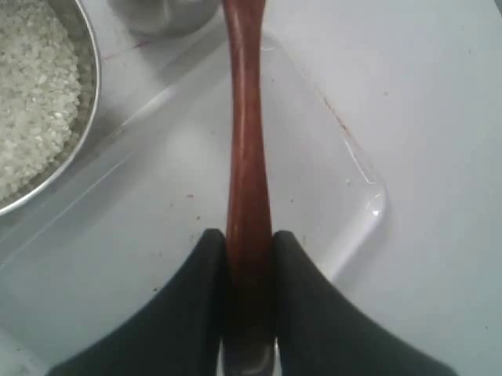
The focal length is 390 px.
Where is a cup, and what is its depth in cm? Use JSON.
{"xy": [165, 16], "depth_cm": 22.2}
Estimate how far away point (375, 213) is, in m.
0.34
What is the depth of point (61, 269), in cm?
23.0
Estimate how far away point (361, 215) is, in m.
0.33
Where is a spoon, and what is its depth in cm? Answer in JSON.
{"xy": [245, 141], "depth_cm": 10.7}
